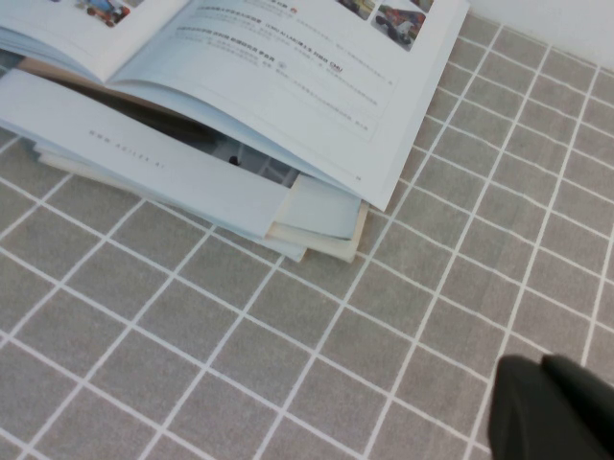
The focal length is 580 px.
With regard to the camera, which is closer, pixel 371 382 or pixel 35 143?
pixel 371 382

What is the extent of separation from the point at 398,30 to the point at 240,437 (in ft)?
1.166

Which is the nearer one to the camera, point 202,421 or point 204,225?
point 202,421

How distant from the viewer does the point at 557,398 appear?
0.097 m

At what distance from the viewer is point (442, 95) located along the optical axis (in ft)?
1.600

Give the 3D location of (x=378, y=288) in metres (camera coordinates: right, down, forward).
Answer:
(0.046, 0.029, 0.367)

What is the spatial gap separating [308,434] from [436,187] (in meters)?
0.207

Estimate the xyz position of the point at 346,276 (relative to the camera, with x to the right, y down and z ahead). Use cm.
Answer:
(2.6, 2.1, 36.8)

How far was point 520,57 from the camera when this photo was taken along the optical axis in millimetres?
536

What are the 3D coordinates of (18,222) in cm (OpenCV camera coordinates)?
(-17.1, -1.2, 35.1)

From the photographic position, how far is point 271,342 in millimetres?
334

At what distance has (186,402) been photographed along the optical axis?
0.307 m

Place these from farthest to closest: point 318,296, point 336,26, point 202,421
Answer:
point 336,26, point 318,296, point 202,421

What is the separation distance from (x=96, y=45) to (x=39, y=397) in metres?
0.240

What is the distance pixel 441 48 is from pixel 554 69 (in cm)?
11.3

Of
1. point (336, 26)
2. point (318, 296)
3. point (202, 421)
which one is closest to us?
point (202, 421)

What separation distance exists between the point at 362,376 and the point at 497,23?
39.5 cm

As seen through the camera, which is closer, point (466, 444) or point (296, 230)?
point (466, 444)

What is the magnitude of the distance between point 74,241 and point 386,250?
0.639 feet

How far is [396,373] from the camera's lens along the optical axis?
0.336 m

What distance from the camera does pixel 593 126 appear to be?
1.630ft

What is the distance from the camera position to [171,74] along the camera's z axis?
39.5cm

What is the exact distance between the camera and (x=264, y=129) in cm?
38.8
